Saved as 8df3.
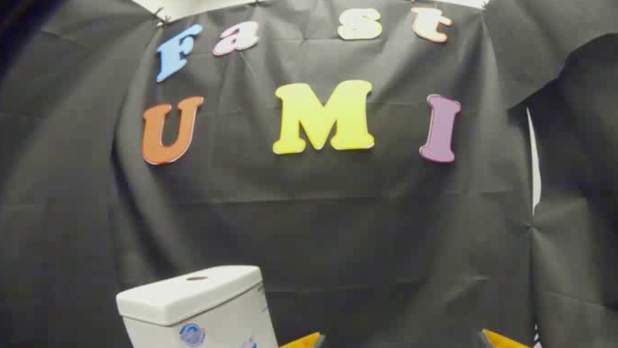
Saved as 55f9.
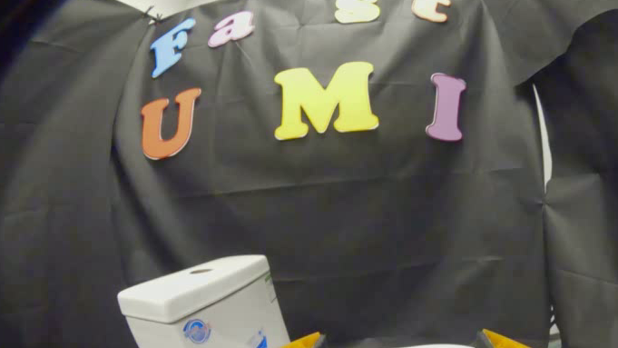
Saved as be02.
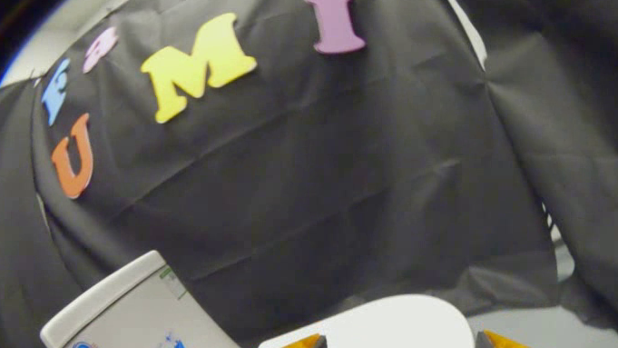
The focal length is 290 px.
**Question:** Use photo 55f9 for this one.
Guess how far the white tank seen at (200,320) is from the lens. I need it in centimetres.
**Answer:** Approx. 37.9 centimeters

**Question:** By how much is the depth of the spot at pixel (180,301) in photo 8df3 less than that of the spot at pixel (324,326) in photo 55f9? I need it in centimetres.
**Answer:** 72.7 centimeters

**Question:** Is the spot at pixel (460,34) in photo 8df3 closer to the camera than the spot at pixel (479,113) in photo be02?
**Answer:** Nope

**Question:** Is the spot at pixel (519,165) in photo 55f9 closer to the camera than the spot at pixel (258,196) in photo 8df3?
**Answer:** Yep

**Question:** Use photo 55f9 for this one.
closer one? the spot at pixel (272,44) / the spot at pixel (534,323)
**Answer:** The spot at pixel (534,323)

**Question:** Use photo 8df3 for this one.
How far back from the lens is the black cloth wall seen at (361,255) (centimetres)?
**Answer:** Approx. 110.4 centimeters

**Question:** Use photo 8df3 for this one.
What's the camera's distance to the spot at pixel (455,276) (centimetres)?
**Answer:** Approx. 102.4 centimeters

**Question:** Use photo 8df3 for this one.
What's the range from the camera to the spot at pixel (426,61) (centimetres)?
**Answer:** Approx. 112.9 centimeters

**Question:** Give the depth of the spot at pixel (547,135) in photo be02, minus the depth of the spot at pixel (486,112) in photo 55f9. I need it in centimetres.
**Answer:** -46.0 centimeters

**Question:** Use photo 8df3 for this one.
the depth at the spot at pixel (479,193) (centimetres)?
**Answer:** Approx. 102.0 centimeters

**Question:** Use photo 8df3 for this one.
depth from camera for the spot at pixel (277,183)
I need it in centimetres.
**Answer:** Approx. 116.9 centimeters

